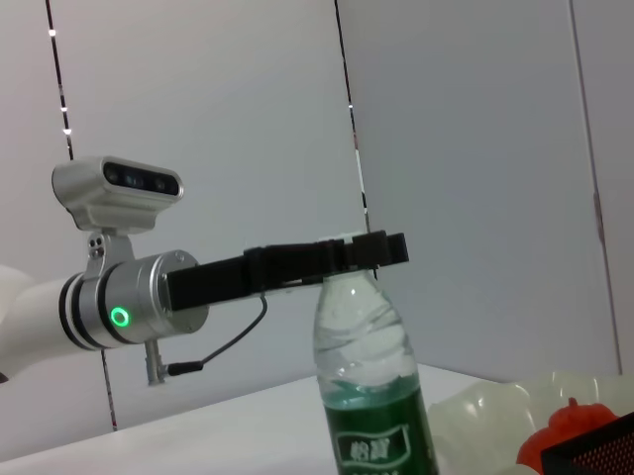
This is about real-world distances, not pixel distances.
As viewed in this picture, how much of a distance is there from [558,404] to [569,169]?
0.23m

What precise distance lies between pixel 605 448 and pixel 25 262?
0.69 meters

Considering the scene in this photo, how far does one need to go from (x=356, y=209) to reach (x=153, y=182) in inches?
21.66

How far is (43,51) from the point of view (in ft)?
2.48

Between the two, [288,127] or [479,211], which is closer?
[479,211]

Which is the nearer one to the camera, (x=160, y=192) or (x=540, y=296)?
(x=160, y=192)

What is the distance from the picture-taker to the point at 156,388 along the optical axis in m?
0.80

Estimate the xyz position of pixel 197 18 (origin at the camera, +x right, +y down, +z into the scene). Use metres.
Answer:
(-0.175, -0.306, 0.836)

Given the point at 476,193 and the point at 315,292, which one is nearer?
the point at 476,193

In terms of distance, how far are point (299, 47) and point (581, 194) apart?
483 millimetres

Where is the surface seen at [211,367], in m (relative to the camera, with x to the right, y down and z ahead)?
(-0.156, 0.179, 0.833)

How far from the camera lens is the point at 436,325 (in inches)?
32.54

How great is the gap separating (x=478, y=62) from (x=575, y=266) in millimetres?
252

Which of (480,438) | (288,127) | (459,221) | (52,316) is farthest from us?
(288,127)

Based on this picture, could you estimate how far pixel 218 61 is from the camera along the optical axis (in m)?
0.85

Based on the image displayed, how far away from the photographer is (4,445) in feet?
2.39

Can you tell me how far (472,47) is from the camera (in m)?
0.69

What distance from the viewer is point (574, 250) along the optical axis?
24.03 inches

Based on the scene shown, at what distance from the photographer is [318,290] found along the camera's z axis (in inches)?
35.48

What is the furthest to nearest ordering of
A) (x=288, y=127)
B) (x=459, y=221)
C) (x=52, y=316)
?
(x=288, y=127) → (x=459, y=221) → (x=52, y=316)

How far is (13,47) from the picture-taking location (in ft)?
2.44

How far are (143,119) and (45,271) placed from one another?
0.23 metres

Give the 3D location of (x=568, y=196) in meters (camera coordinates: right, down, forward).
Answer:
(0.245, -0.043, 0.607)
